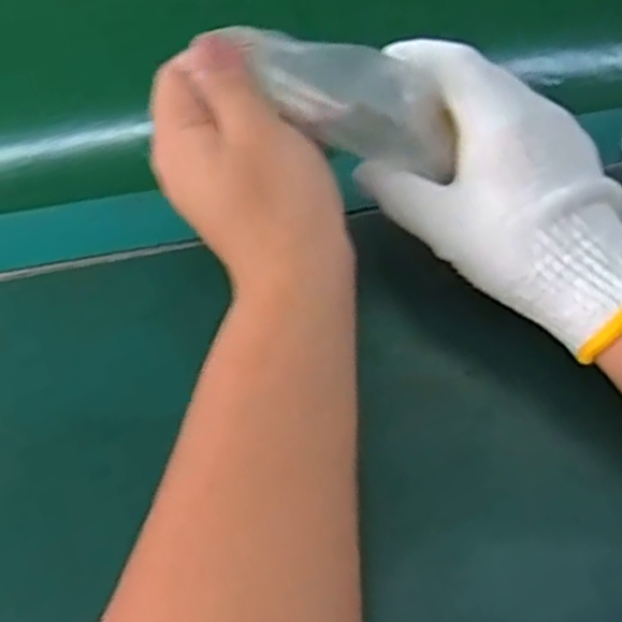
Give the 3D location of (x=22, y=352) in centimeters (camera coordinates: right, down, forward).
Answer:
(-18.8, 2.4, 57.6)

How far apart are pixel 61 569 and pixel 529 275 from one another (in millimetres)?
372

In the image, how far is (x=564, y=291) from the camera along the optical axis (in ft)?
1.157

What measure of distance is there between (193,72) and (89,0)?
1.471ft

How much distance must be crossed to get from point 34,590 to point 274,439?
0.944ft

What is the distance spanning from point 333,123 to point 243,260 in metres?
0.078

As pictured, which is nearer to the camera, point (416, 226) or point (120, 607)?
point (120, 607)

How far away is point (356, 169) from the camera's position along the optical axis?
1.355ft

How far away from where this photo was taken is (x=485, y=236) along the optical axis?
36.4 cm

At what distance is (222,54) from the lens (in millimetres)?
380

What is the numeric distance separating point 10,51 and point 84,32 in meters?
0.070

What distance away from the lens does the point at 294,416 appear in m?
0.351

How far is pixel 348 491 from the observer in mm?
361

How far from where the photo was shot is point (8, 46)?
77.8 cm

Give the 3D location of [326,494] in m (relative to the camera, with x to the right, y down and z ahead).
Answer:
(0.008, 0.074, 0.352)

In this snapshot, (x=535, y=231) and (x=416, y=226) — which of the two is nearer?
(x=535, y=231)

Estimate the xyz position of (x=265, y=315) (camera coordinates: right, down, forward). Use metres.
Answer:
(-0.018, 0.001, 0.348)

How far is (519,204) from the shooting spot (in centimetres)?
35.3

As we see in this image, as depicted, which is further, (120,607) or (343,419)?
(343,419)

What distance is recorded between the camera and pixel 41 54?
78.4 cm

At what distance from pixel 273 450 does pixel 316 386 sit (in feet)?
0.107
